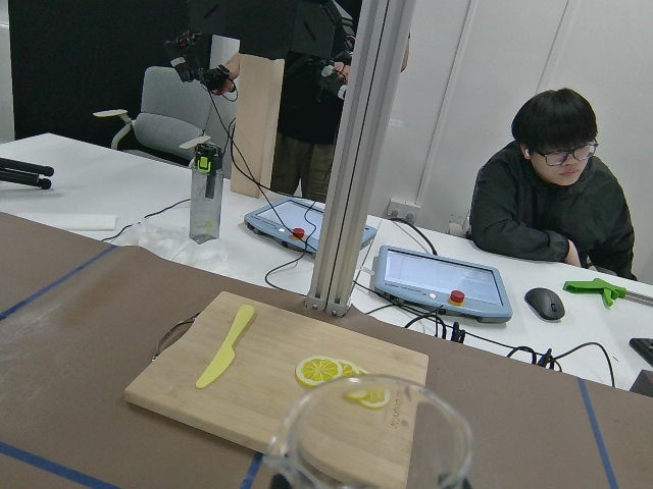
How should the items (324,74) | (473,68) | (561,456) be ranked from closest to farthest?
(561,456)
(324,74)
(473,68)

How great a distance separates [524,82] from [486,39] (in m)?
0.282

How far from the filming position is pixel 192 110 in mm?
2443

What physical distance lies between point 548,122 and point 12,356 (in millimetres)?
1174

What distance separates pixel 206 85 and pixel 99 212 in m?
0.538

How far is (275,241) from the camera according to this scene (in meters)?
1.179

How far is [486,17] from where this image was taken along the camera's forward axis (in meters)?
2.225

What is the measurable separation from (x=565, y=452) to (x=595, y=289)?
749mm

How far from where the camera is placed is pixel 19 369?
558 millimetres

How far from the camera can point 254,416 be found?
0.532 m

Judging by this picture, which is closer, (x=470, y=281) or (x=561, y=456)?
(x=561, y=456)

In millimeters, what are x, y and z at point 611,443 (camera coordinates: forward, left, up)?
(608, -368, -261)

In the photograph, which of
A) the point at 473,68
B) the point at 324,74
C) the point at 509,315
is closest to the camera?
the point at 509,315

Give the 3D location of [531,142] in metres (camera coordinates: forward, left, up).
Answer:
(1.204, -0.519, 0.258)

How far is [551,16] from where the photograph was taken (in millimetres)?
2163

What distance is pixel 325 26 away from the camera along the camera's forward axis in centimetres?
117.9

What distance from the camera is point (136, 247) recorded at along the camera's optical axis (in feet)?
2.739

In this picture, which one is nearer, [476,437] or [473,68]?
[476,437]

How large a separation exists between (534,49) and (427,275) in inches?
66.29

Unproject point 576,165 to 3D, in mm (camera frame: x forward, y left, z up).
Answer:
(1195, -632, 196)

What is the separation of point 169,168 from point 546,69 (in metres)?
1.817

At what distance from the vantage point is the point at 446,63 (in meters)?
2.344

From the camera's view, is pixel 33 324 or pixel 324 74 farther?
pixel 324 74
